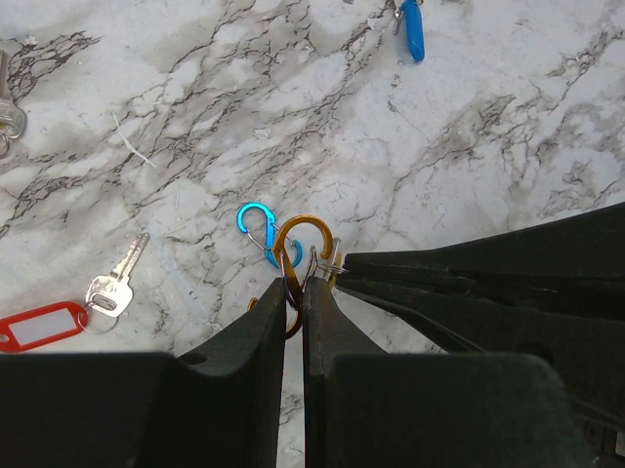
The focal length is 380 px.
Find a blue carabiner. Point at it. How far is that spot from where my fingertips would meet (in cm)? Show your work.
Where the fingertips would meet: pixel (297, 286), depth ≈ 14.9 cm
Blue carabiner: pixel (250, 205), depth ≈ 24.6 cm
Forward = object depth − fingertip depth = 24.6 − 14.9 = 9.7 cm
Right of the fingertips ≈ -3.5 cm
Down from the fingertips ≈ -4.0 cm
Total distance = √(forward² + right² + down²) = √(9.7² + (-3.5)² + (-4.0)²) = 11.1 cm
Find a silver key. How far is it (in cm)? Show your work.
Position in the image: (109, 294)
Edge pixels: (101, 311), (139, 235)
Apparent size = √((139 − 101)² + (311 − 235)²) = 85 px
Physical size ≈ 5.0 cm
Depth = focal length × physical size ÷ apparent size = 380 × 5.0 ÷ 85 = 22.4 cm
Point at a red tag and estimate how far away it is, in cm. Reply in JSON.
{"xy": [33, 329], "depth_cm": 21.2}
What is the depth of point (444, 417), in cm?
3.0
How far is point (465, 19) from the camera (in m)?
0.30
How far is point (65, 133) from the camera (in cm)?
23.0
